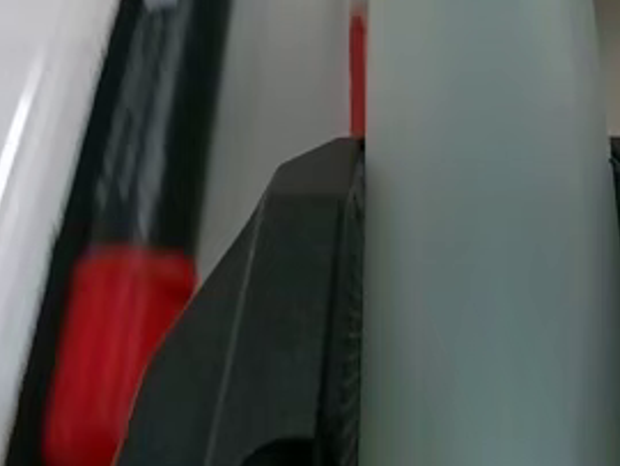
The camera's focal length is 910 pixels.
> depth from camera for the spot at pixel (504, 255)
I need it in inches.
About 3.2 in.
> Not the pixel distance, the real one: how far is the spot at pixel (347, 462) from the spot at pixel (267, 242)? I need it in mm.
~19 mm
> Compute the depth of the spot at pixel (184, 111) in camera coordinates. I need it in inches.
It's 6.5 in away.
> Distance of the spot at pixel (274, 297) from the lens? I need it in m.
It's about 0.071 m away.
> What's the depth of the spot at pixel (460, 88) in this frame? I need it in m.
Depth: 0.090 m.
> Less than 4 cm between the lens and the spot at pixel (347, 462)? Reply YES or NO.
NO
